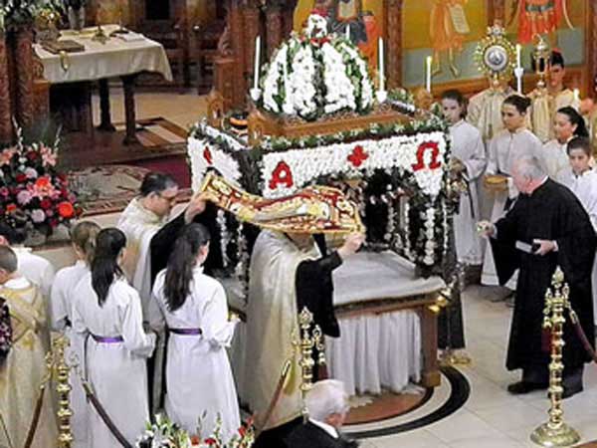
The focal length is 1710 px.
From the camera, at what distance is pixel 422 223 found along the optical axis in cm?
1247

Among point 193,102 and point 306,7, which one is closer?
point 306,7

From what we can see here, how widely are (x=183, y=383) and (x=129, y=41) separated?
8.48 m

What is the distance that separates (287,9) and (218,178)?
194 inches

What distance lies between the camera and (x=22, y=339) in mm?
10922

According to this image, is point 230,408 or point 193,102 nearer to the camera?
point 230,408

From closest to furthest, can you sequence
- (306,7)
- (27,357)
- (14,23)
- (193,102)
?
(27,357), (14,23), (306,7), (193,102)

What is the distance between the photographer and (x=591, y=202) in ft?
44.0

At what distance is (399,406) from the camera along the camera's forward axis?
491 inches

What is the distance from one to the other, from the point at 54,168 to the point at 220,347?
3395mm

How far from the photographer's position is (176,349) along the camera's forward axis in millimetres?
10938

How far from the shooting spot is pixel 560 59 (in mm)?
15945

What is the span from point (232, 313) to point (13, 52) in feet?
11.5

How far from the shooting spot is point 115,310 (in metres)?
10.7

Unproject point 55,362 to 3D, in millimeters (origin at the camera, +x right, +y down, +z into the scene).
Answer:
(-1580, 901, 11109)

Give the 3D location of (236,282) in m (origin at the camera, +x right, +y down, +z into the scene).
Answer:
(-0.45, 0.42, 12.48)

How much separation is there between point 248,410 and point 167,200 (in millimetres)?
1662

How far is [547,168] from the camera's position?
14312 mm

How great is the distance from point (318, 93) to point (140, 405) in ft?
8.32

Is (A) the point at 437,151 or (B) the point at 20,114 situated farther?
(B) the point at 20,114

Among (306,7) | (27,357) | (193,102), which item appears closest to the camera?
(27,357)

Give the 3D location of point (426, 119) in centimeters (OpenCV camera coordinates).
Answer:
(92, -75, 1233)

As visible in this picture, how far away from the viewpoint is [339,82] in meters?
11.9
